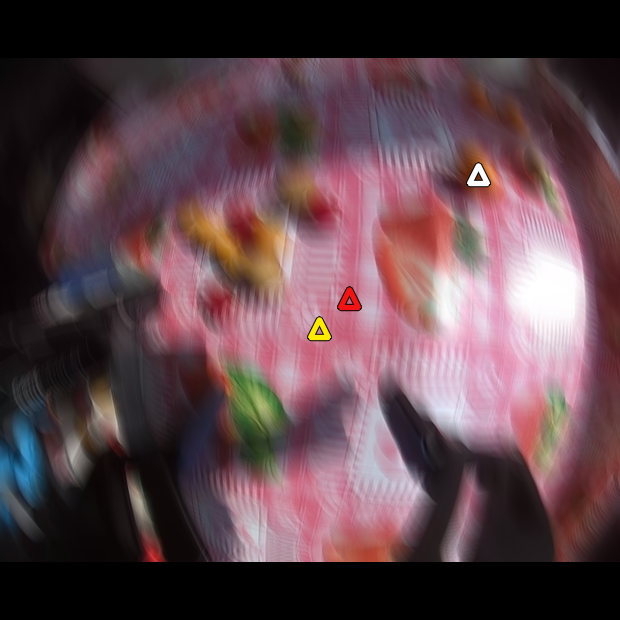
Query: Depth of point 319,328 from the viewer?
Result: around 147mm
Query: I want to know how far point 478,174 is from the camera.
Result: around 105mm
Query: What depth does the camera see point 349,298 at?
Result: around 145mm
